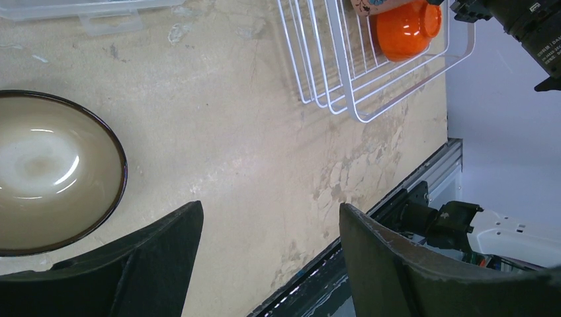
> In a left-to-right mirrored copy of this picture, which half holds the brown bowl near <63, 160>: left or right?
right
> If the orange bowl near <407, 26> were pushed a little toward the left edge of the frame, would it get farther from the centre?
no
